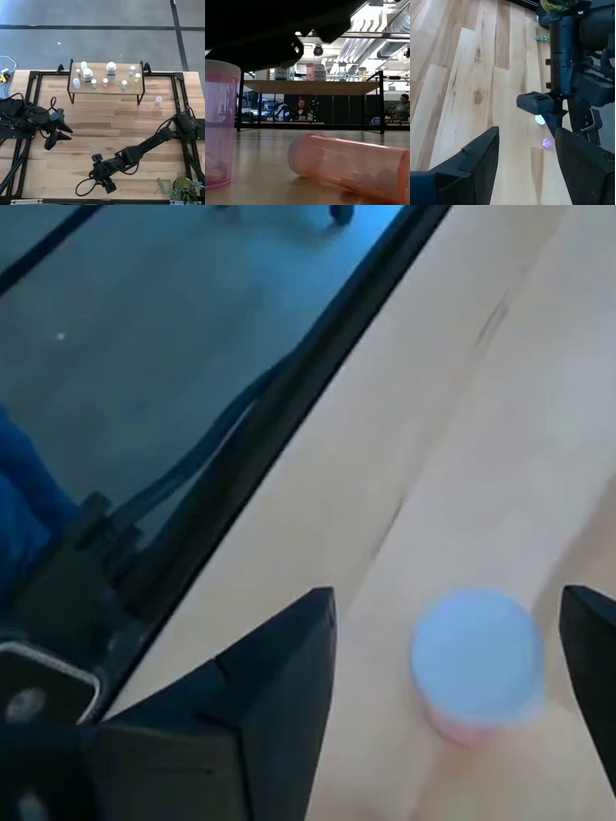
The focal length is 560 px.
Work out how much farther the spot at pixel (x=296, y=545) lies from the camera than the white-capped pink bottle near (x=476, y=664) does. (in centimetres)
Just about 8.8 cm.
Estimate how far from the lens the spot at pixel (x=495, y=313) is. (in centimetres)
The depth is 22.3 cm.
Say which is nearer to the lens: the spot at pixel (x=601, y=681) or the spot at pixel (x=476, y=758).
The spot at pixel (x=601, y=681) is in front.
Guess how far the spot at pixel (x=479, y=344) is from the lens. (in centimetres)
The depth is 21.6 cm.
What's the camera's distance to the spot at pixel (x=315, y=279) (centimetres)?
Roughly 144.5 cm from the viewpoint.
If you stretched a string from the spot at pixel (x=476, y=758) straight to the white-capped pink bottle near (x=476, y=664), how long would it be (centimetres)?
Close to 6.1 cm.
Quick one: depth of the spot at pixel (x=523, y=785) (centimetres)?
Depth: 14.1 cm.
